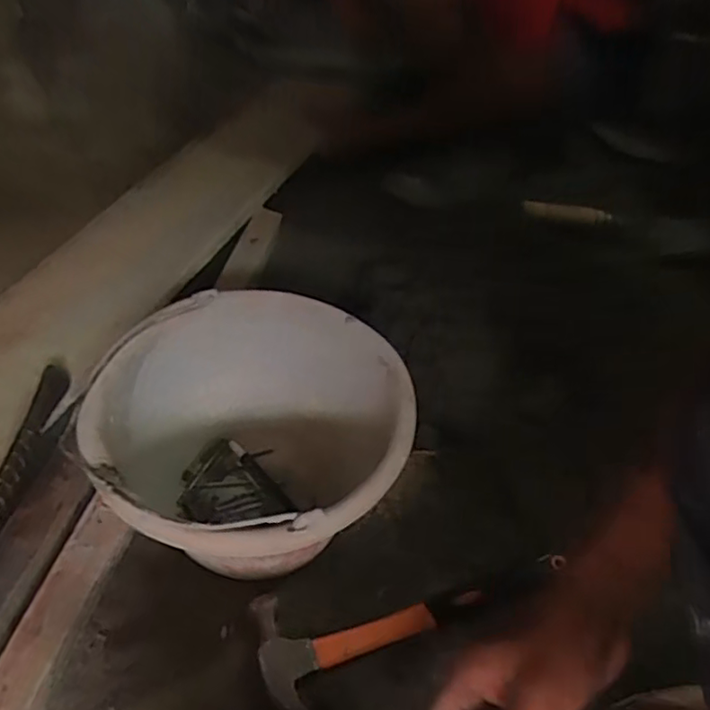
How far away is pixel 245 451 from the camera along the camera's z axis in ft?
2.09

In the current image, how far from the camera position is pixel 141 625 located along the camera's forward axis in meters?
0.52

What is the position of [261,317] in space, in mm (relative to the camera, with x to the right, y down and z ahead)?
(-86, -35, 575)

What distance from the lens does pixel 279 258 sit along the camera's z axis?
2.665 feet

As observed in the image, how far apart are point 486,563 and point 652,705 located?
169 mm

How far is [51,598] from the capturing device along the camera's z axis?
476 millimetres

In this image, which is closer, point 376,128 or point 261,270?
point 261,270

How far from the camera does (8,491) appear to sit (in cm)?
52.6

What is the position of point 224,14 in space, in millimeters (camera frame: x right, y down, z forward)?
(-218, -567, 1035)

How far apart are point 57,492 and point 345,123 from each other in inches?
25.40

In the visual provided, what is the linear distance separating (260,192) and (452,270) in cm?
29.0

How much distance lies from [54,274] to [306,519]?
0.49 metres

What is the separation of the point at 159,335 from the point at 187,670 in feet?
0.90

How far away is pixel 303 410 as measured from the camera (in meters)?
0.63

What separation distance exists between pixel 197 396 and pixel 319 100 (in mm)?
514

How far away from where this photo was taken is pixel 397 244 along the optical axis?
2.827 ft

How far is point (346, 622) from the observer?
0.52 meters

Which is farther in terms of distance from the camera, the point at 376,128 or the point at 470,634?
the point at 376,128

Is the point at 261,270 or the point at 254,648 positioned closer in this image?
the point at 254,648

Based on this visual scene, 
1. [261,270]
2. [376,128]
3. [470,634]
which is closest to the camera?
[470,634]

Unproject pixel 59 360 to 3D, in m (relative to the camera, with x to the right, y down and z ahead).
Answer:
(-0.313, 0.006, 0.659)

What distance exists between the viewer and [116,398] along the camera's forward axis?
504 millimetres

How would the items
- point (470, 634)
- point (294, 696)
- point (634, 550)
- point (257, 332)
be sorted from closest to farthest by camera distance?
point (634, 550)
point (294, 696)
point (470, 634)
point (257, 332)
